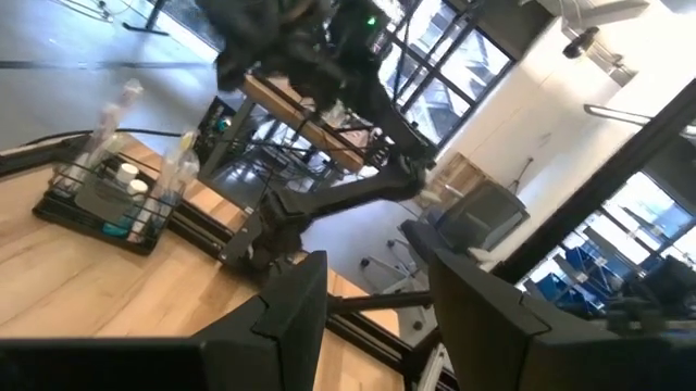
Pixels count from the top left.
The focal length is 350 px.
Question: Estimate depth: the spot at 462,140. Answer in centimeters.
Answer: 443.9 cm

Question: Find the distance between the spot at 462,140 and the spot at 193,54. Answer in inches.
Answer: 137.5 in

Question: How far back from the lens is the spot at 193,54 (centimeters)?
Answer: 426.0 cm

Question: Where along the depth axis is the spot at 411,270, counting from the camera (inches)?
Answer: 115.3 in

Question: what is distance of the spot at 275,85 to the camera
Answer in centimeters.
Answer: 189.2 cm

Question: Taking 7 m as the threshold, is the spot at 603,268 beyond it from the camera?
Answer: No

